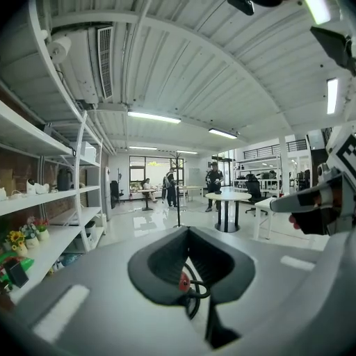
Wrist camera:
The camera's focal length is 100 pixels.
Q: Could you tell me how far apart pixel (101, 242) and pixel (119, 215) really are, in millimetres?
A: Straight line: 1585 mm.
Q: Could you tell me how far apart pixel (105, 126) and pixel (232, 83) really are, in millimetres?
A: Straight line: 3654 mm.
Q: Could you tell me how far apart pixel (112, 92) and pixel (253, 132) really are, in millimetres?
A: Straight line: 4509 mm.
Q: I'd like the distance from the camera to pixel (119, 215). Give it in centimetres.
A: The camera is 306 cm from pixel (119, 215).
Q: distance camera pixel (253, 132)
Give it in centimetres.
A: 333 cm from the camera.
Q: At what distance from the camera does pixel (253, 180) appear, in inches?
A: The depth is 114 in.
